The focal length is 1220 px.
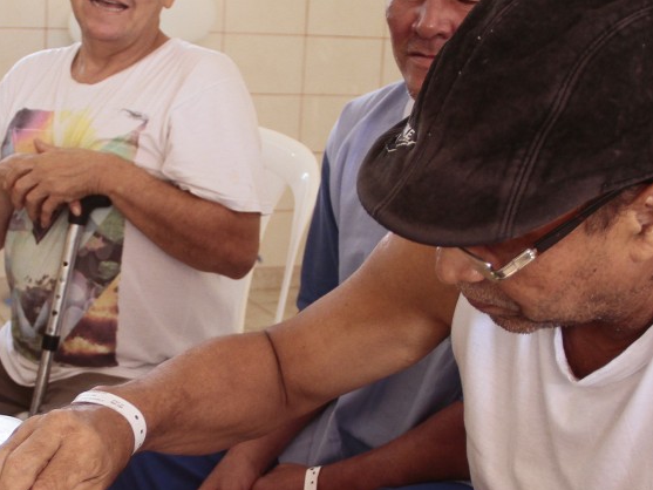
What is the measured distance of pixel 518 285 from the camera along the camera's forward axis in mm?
1051

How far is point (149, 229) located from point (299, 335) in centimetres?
66

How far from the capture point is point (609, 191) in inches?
38.1

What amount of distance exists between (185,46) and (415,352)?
3.35 feet

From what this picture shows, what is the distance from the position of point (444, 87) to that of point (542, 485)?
0.43 meters

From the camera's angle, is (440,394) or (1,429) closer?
(1,429)

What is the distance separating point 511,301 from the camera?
42.2 inches

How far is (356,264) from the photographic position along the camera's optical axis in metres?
1.90

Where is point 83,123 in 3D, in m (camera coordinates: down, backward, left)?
(-0.22, -2.22, 0.45)

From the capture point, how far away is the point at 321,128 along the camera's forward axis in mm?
4727

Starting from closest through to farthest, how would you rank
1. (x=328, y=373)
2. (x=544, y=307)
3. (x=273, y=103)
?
(x=544, y=307) < (x=328, y=373) < (x=273, y=103)

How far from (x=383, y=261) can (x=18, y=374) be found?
38.6 inches

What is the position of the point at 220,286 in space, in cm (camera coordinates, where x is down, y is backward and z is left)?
(8, -225, 20)

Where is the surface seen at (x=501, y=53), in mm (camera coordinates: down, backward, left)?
(-148, -982, -134)

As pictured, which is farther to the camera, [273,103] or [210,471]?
[273,103]

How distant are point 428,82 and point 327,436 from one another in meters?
0.92

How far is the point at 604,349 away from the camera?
119 centimetres

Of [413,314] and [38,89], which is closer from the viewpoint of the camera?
[413,314]

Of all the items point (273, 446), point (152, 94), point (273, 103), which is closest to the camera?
point (273, 446)

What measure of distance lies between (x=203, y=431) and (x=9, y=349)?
2.98ft

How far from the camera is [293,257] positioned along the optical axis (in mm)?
2500

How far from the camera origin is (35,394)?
2102 mm

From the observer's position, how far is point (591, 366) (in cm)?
120
